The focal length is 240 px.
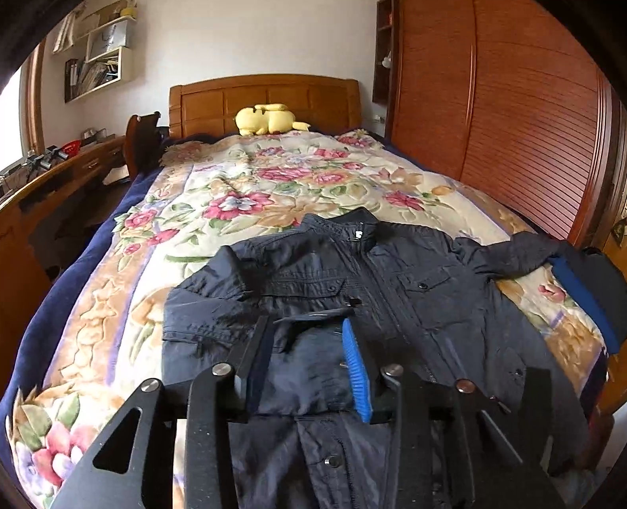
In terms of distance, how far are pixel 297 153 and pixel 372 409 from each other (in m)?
1.290

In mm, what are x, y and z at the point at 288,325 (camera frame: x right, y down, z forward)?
(-32, 93, 310)

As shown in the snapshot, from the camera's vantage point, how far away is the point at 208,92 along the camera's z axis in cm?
131.3

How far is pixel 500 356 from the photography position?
273mm

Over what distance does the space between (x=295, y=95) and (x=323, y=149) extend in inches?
25.81

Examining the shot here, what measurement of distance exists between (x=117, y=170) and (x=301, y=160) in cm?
114.7

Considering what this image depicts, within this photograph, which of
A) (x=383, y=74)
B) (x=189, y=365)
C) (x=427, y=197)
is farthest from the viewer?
(x=383, y=74)

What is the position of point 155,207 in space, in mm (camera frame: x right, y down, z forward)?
(-523, -160, 676)

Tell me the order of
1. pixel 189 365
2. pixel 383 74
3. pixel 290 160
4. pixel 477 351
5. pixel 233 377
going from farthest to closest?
pixel 383 74 → pixel 290 160 → pixel 477 351 → pixel 189 365 → pixel 233 377

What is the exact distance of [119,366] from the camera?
24.1cm

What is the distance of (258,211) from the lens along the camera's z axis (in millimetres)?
635

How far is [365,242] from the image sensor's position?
49.6 cm

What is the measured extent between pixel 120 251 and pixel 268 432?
55.1 cm

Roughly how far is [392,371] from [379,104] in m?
2.139

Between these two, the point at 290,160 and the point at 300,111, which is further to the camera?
the point at 300,111

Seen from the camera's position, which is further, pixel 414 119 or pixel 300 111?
pixel 300 111

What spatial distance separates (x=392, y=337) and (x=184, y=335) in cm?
28.0

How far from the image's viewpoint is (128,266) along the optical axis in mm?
425

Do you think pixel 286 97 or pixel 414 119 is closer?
pixel 414 119

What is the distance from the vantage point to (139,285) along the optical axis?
15.01 inches

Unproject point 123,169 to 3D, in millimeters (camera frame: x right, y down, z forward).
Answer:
(-1120, -522, 1054)

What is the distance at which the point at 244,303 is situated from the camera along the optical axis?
334mm

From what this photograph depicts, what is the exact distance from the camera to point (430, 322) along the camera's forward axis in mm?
339
